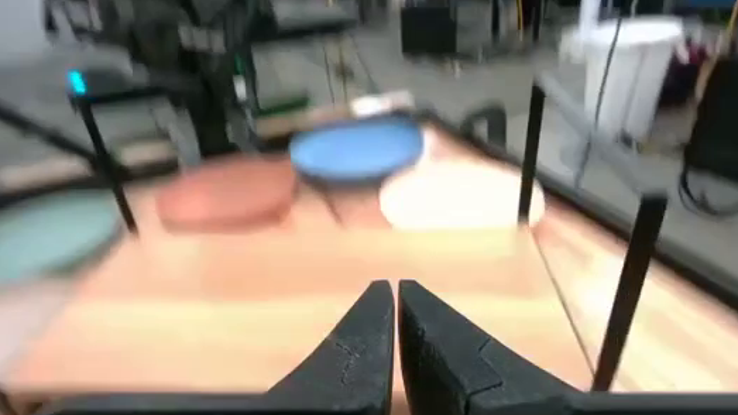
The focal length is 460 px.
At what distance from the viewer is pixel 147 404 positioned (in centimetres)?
3.3

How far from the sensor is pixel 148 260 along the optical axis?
16.04 inches

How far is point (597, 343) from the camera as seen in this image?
0.349 metres

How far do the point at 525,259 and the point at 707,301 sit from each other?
155 millimetres

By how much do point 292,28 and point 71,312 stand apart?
0.884 metres

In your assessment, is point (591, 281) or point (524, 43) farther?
point (524, 43)

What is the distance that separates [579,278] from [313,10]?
95.2 centimetres

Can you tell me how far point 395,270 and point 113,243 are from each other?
1.172 ft

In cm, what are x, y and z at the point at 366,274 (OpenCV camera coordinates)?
(-0.3, 5.6, 38.1)

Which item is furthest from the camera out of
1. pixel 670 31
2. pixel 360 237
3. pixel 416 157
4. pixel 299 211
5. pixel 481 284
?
pixel 670 31

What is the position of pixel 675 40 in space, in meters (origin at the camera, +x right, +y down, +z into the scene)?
(1.453, -0.793, 2.205)

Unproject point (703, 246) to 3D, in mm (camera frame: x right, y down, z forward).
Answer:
(1234, 144, 1700)

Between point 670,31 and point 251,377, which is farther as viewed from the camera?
point 670,31

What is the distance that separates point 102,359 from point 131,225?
27.1 cm

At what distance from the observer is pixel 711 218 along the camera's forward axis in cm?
185.4

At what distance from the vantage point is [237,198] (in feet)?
1.901

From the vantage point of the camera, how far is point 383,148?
2.253ft

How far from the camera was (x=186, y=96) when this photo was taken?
2.079 ft

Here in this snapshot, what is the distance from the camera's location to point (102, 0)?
1.534 ft

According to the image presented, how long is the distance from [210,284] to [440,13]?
391.6 cm

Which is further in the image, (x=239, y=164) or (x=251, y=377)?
(x=239, y=164)

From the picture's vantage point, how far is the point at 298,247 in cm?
41.9

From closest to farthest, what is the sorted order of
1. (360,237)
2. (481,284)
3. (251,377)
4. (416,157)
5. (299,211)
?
(251,377) → (481,284) → (360,237) → (299,211) → (416,157)
